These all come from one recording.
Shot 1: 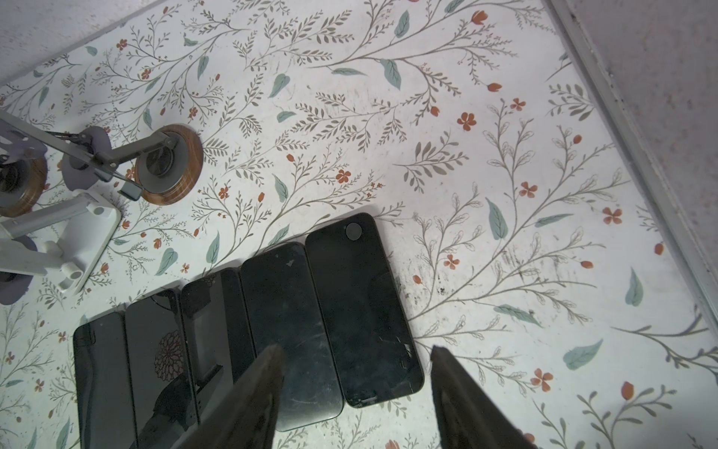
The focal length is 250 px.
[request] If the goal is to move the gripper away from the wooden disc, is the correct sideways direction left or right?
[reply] Right
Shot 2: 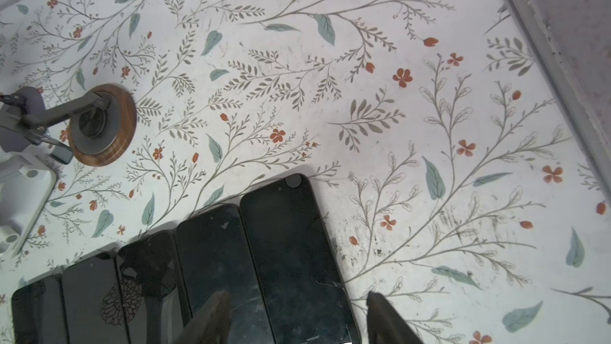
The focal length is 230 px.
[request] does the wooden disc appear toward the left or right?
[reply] Left
